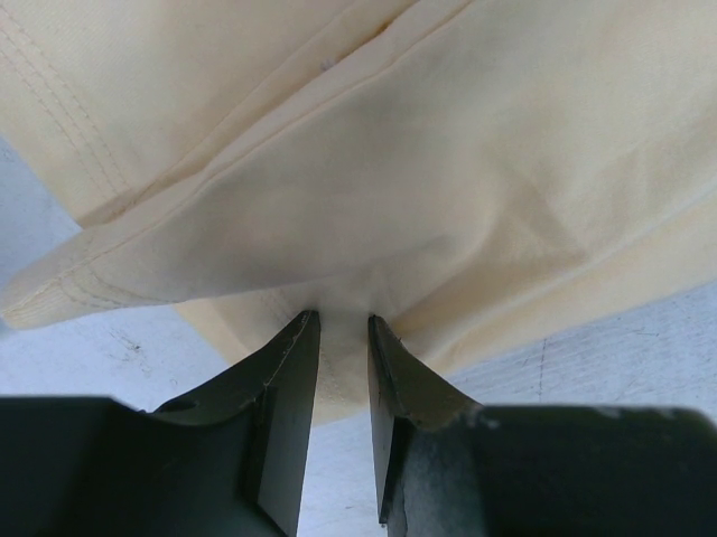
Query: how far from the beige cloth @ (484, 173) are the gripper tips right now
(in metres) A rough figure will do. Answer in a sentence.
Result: Right now, the beige cloth @ (484, 173) is 0.07 metres from the gripper tips.
